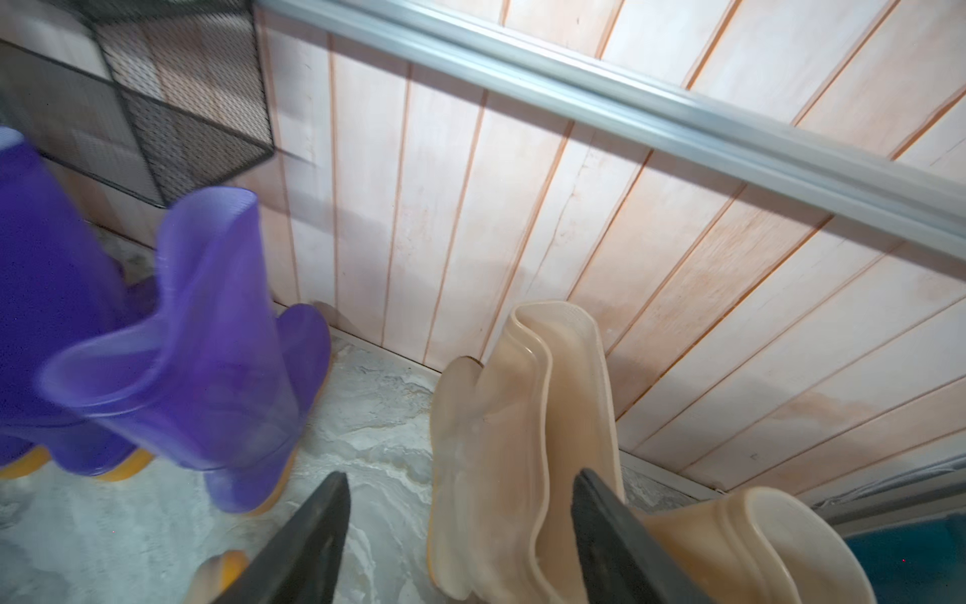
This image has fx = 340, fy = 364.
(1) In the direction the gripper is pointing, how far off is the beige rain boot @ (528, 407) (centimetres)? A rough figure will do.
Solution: 9 centimetres
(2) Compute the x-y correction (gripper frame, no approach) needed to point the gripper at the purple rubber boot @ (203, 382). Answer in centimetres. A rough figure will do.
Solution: left 14 centimetres / down 3 centimetres
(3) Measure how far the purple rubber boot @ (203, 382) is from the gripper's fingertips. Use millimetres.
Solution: 168 millimetres
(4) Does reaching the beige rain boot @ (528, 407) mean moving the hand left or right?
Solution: right
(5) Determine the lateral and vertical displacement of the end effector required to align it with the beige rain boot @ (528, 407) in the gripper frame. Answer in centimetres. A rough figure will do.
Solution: right 4 centimetres / down 5 centimetres
